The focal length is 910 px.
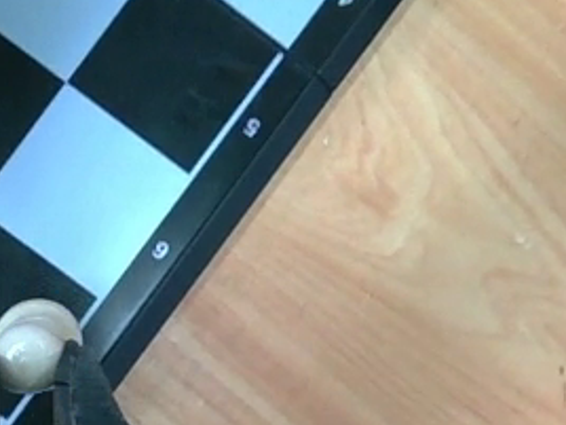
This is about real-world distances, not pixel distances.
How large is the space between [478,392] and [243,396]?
0.06 meters

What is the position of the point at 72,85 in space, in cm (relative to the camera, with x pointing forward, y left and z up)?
(18.2, 4.3, 2.6)

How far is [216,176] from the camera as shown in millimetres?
191

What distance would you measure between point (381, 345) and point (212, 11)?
0.278 feet

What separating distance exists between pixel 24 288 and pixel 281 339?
0.202 feet

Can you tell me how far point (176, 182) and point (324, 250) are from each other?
0.139 ft

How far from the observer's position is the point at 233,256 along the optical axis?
0.681 feet

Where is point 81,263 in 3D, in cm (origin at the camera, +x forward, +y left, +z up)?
(18.3, 4.1, -1.0)

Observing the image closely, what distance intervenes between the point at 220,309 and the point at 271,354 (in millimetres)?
15

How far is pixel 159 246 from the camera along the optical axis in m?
0.19

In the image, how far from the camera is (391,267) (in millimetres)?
218

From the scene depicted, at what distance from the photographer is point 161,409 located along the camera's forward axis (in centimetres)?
20.3

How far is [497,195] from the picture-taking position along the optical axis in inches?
8.83

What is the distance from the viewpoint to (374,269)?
217 millimetres

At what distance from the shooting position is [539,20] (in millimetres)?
227

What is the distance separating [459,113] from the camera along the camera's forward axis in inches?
8.73

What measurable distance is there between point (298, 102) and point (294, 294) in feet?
0.14

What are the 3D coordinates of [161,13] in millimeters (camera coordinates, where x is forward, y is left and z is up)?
(187, 25, 41)

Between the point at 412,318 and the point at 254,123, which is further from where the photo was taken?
the point at 412,318
